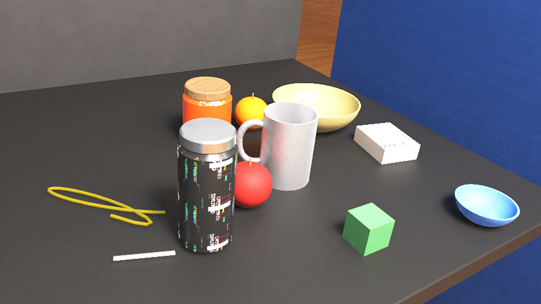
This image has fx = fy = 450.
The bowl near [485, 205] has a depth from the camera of sixty-three centimetres.
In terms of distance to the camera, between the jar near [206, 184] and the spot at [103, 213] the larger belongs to the spot at [103, 213].
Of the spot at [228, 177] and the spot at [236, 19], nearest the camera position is the spot at [228, 177].
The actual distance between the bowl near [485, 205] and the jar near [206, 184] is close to forty-one centimetres.
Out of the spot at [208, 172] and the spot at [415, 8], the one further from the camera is the spot at [415, 8].
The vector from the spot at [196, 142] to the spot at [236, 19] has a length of sixty-seven centimetres.
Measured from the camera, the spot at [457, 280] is fifty-four centimetres away.
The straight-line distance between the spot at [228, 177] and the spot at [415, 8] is seventy-five centimetres.
